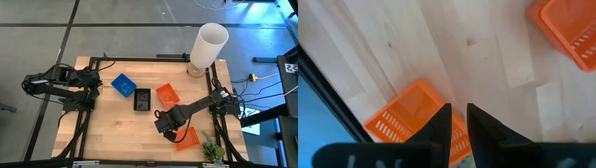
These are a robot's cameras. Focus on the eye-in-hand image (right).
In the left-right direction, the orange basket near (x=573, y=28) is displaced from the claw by 17.6 centimeters to the right.
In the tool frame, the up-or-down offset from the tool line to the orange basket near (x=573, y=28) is 5.5 centimeters up.
